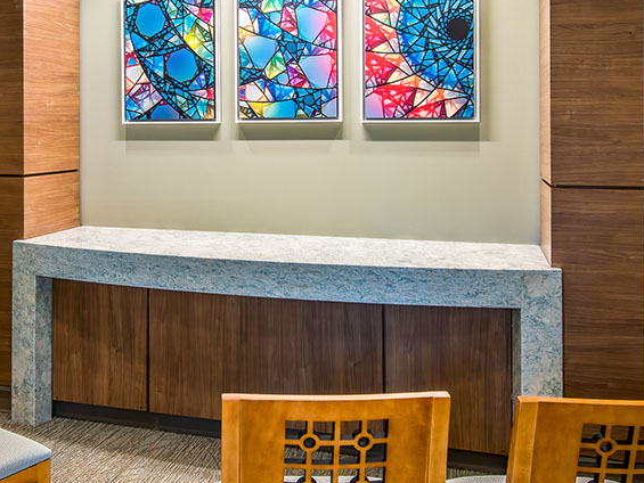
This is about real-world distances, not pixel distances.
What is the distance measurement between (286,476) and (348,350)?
1491mm

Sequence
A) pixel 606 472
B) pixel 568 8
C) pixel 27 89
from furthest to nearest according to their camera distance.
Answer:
1. pixel 27 89
2. pixel 568 8
3. pixel 606 472

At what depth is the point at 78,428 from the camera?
315 cm

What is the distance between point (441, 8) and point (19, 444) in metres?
2.26

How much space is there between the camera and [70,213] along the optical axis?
346 centimetres

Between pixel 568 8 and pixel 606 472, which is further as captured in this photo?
pixel 568 8

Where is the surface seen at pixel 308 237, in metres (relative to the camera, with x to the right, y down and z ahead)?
(-0.07, -0.02, 3.32)

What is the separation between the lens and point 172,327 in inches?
121

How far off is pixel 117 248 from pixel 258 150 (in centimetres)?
79

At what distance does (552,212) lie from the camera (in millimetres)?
2689

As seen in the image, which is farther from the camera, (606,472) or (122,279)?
(122,279)

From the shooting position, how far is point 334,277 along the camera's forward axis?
2700mm

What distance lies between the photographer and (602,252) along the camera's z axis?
2.66 meters

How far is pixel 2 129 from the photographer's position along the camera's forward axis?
3.11 m

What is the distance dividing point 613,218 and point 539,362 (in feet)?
1.82

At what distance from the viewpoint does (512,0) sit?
3.03 meters

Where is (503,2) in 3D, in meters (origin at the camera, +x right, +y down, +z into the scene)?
(0.73, -0.98, 3.03)

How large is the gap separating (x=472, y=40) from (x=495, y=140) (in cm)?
42

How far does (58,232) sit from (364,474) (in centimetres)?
238

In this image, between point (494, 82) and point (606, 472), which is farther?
point (494, 82)

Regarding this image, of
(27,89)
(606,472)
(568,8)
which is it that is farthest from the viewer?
(27,89)

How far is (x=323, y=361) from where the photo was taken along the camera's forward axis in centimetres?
294

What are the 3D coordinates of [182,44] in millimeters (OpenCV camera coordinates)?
(-644, -910, 3294)
